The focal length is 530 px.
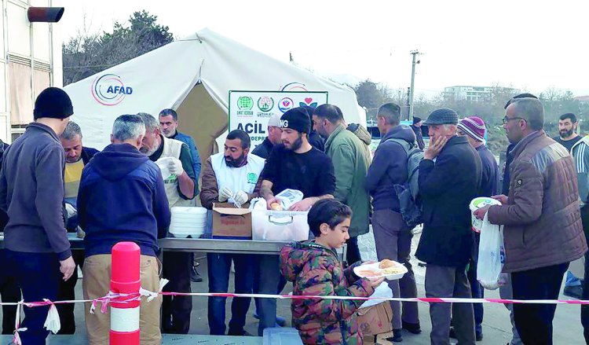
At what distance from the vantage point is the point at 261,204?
4148mm

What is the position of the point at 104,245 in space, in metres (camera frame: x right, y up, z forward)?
(-1.20, -0.46, 3.33)

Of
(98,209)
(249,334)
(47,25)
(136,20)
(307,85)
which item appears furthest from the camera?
(136,20)

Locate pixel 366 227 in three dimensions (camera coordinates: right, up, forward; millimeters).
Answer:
(763, -584, 5605)

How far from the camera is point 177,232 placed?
3922 mm

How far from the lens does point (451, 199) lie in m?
4.34

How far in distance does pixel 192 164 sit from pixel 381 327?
2.38 metres

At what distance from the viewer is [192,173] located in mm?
5109

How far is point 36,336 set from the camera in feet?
11.1

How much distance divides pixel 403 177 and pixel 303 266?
216cm

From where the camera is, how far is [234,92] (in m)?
7.64

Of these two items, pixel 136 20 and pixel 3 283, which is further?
pixel 136 20

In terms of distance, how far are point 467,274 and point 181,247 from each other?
294cm

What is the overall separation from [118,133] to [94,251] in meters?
0.77

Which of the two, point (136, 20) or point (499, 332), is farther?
point (136, 20)

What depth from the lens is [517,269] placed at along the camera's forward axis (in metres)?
3.81

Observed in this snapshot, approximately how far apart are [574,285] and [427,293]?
345cm

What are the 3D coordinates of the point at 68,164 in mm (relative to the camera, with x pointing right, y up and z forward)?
(-1909, 66, 4461)

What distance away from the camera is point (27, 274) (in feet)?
11.1

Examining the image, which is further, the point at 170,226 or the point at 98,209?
the point at 170,226

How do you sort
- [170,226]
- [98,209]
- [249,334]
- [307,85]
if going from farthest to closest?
1. [307,85]
2. [249,334]
3. [170,226]
4. [98,209]

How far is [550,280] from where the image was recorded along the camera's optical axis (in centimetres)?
384

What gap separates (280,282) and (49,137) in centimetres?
318
